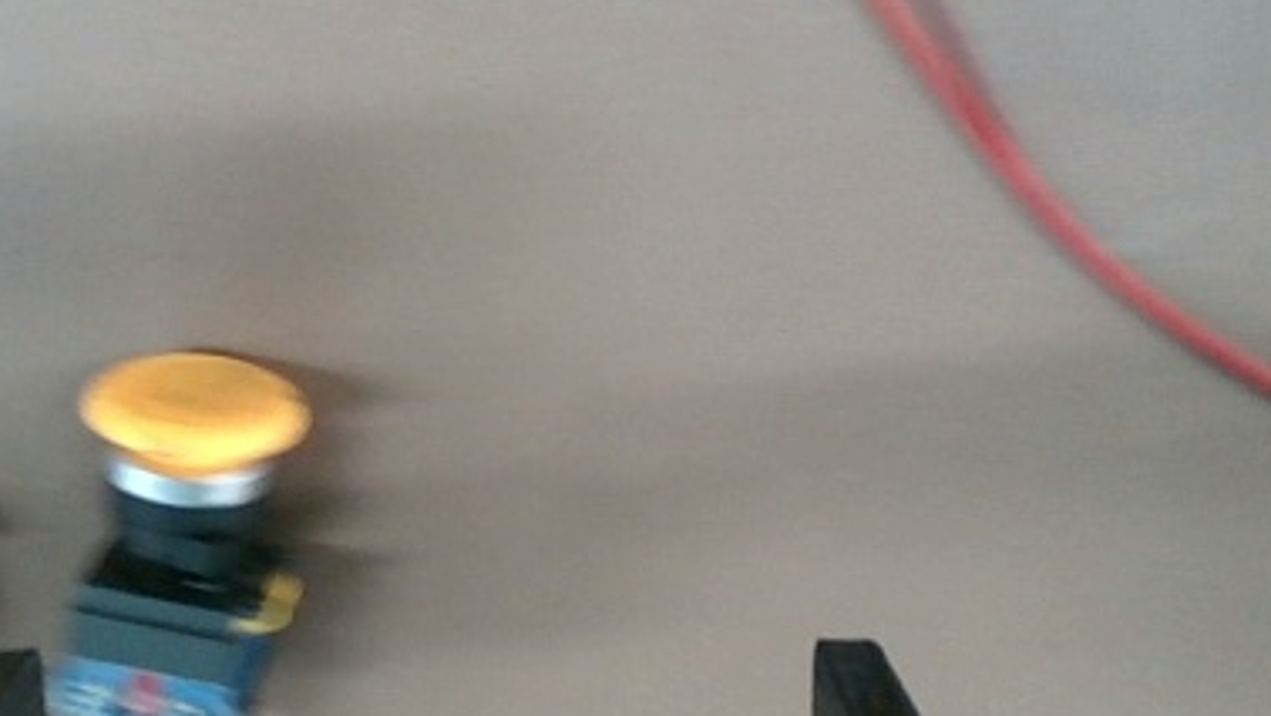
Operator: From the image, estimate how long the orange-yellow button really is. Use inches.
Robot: 1.6
